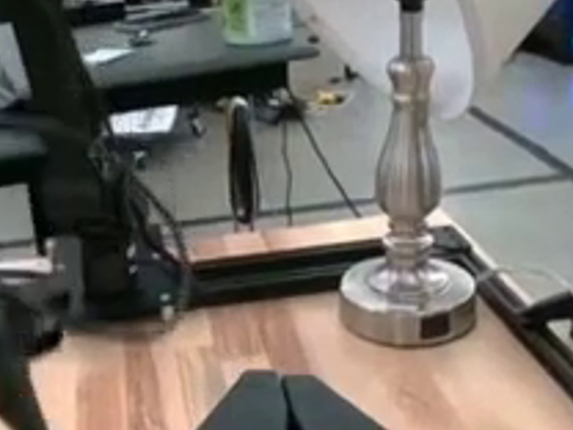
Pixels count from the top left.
Question: Give me the range from the camera to the surface at (188, 89). In cm, please.
Answer: around 134.1 centimetres

Question: Give me the range from the camera to the surface at (103, 373). In cm, please.
Answer: around 80.2 centimetres

Question: Give me the range from the camera to the surface at (392, 299). In cm, please.
Answer: around 84.4 centimetres

Question: Give me the range from the camera to the surface at (117, 395). In cm, please.
Answer: around 76.8 centimetres

